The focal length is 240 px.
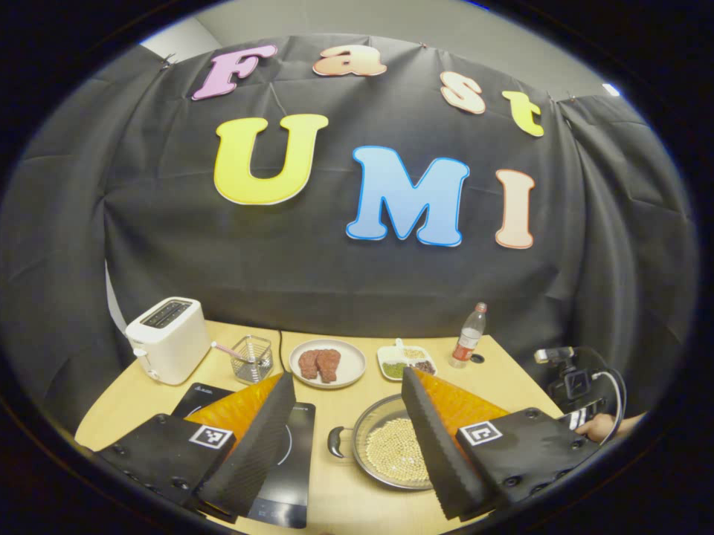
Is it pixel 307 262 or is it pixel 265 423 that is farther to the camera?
pixel 307 262

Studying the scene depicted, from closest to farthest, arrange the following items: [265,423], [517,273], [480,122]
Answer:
1. [265,423]
2. [480,122]
3. [517,273]

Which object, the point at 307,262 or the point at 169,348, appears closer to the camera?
the point at 169,348

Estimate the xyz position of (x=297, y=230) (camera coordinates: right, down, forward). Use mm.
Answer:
(-173, -124, 678)

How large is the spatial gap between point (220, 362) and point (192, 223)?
506 mm

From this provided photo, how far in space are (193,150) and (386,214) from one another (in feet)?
2.23

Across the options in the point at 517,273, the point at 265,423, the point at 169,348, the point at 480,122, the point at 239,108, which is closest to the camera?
the point at 265,423

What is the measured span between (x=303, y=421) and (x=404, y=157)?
2.690 ft

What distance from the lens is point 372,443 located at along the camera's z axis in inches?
13.02

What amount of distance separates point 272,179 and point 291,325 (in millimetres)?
552

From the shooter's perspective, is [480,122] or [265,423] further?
[480,122]

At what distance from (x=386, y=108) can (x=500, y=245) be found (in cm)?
64.9

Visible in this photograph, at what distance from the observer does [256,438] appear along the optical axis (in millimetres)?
66

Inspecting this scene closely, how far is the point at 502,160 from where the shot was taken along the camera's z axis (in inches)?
25.51

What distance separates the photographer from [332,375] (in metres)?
0.58

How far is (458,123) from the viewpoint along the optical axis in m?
0.61

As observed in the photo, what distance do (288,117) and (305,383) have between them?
870mm

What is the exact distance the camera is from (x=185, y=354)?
450mm

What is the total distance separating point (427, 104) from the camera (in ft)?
1.91

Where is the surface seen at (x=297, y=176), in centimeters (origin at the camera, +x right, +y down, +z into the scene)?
(-16.9, -30.0, 62.4)

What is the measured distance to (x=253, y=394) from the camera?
10.5cm

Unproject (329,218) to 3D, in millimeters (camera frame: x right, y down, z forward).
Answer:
(-80, -162, 676)

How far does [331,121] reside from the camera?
1.921ft
